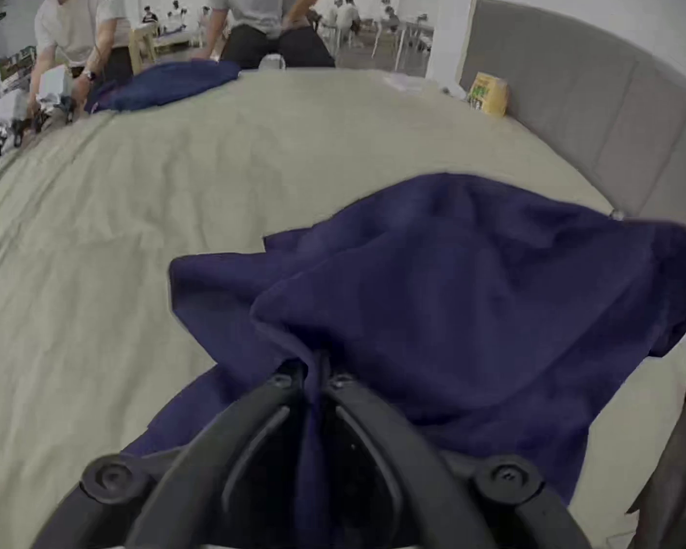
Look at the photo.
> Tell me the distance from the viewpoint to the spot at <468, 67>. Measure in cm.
75.2 cm.
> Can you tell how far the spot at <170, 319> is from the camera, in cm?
16.6 cm.
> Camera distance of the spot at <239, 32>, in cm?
83.4 cm.
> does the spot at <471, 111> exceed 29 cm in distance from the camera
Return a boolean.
True
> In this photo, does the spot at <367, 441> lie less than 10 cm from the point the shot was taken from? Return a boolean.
True
